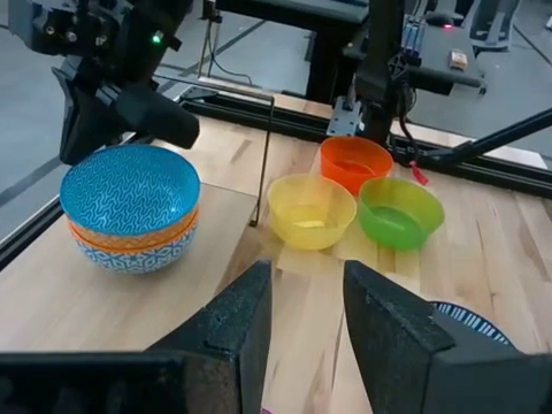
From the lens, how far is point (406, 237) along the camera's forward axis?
1.618 ft

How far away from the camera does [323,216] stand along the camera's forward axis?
21.03 inches

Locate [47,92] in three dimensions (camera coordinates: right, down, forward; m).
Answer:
(-1.624, -0.814, 2.634)

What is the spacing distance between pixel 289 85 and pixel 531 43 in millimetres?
3952

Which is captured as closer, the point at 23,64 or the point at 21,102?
the point at 21,102

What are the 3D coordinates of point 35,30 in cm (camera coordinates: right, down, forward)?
(-16.8, -12.3, 25.8)

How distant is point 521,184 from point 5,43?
4.02 m

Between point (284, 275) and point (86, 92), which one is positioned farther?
point (284, 275)

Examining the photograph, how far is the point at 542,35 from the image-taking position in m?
5.27

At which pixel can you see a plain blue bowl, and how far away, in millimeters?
[129, 188], 366 millimeters

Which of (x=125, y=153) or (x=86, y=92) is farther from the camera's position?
(x=125, y=153)

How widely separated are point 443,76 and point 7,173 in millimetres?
2071

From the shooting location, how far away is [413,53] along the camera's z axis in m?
1.01

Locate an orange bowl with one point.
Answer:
(133, 235)

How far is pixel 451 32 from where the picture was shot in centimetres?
129.2

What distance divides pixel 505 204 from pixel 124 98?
2.025ft

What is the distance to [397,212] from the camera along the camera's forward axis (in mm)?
569

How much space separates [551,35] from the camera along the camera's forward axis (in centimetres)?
536.1

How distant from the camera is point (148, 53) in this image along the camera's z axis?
0.32 m
